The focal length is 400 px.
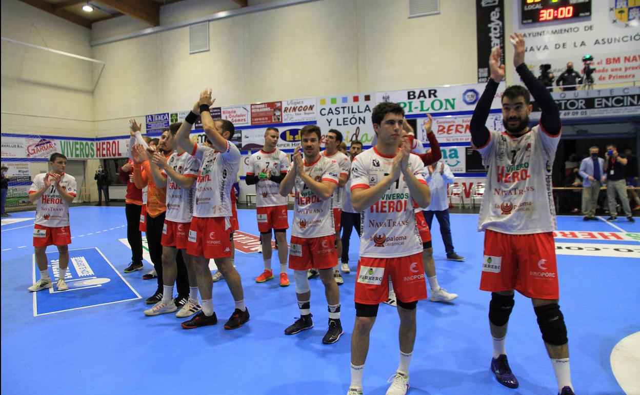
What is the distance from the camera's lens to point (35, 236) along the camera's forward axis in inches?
232

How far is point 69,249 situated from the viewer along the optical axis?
29.2 ft

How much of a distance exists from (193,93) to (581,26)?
16.5m

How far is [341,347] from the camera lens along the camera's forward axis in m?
3.93

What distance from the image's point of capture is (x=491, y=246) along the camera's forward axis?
318cm

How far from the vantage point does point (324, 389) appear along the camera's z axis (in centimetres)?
321

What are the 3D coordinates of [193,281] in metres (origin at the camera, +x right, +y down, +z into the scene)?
(-1.53, 1.02, 4.90)

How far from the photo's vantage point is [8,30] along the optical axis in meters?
19.4

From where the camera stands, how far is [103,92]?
75.4ft

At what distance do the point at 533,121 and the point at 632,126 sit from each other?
11.4 feet

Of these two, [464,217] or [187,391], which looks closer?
[187,391]

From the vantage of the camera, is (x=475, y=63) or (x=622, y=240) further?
(x=475, y=63)

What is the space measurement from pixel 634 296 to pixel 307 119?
13.8 meters

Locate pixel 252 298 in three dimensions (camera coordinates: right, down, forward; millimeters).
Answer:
(-903, 1357, 5422)

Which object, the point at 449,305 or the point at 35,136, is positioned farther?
the point at 35,136

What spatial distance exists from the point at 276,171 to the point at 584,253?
18.7ft

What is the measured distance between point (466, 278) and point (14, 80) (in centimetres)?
2314

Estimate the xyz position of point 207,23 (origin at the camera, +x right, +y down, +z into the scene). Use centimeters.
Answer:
(-541, -840, 1953)

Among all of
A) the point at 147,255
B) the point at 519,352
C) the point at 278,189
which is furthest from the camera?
the point at 147,255

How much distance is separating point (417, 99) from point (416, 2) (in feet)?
12.9

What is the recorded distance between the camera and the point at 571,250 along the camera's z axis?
749cm

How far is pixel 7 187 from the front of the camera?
1850cm

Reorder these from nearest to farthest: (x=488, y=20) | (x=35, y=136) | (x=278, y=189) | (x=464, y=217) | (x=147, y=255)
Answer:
(x=278, y=189) → (x=147, y=255) → (x=464, y=217) → (x=488, y=20) → (x=35, y=136)
